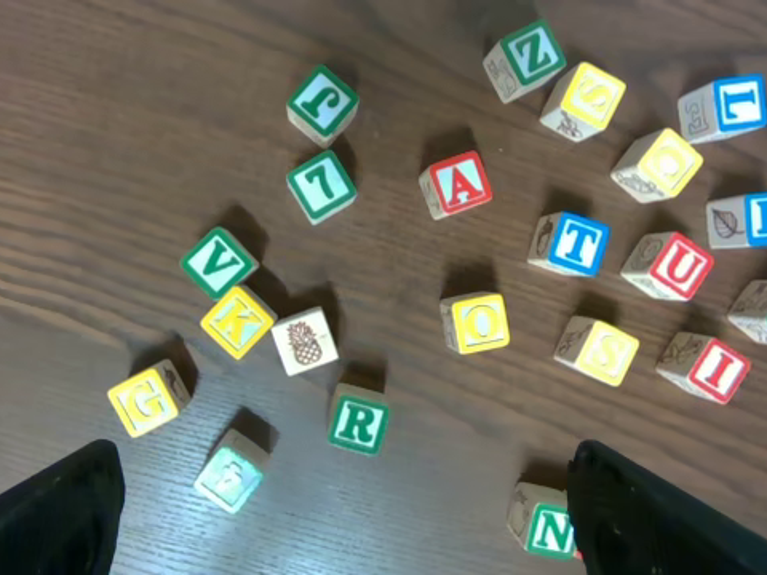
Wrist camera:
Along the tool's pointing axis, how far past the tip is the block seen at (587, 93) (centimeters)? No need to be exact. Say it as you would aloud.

twenty-four centimetres

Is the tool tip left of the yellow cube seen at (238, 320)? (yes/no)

no

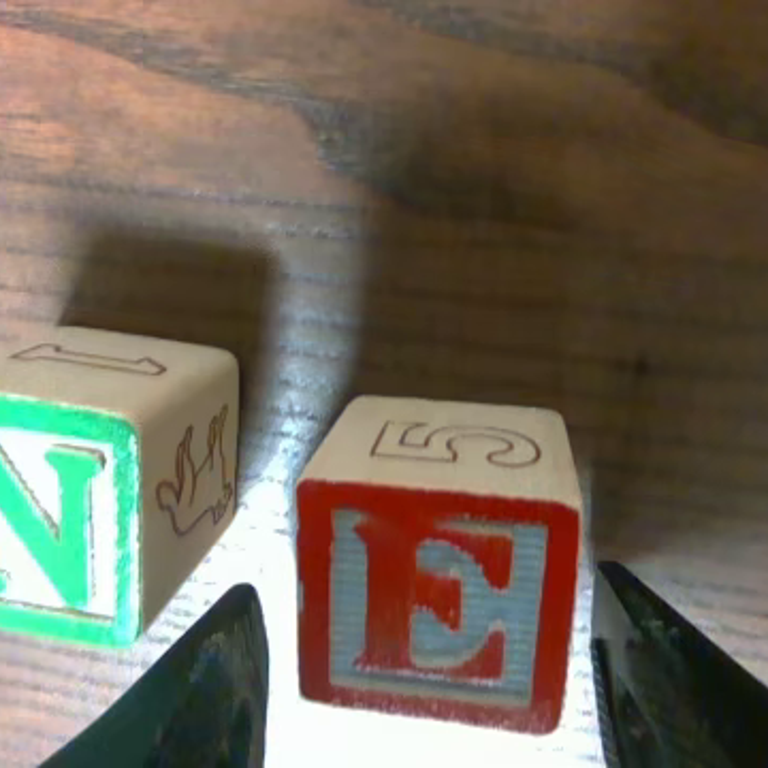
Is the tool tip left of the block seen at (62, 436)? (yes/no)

no

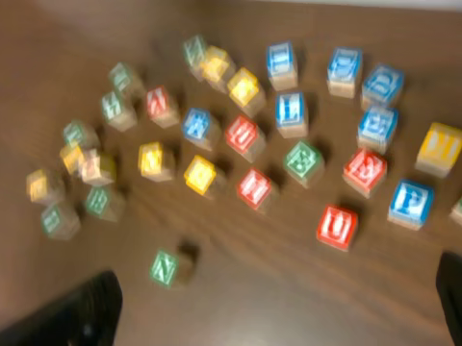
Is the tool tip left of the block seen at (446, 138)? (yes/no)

yes

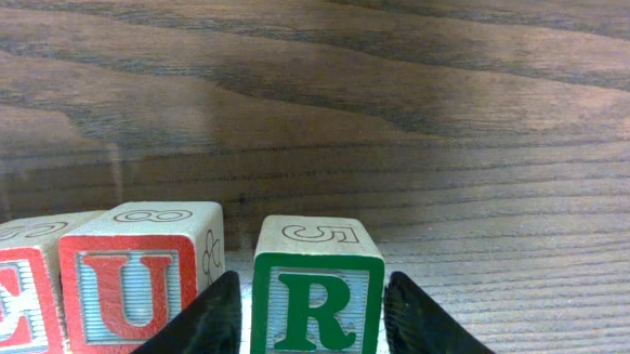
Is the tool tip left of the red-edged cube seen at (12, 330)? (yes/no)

no

